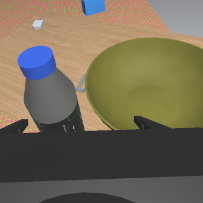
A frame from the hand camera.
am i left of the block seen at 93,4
Yes.

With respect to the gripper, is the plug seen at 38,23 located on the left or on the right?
Left.

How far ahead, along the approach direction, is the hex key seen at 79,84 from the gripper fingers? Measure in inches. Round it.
Approximately 7 inches.

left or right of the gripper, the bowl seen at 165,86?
Right.

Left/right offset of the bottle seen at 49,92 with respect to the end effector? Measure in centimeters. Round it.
Left 3 centimeters.

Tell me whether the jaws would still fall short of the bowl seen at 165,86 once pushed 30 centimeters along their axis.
No.

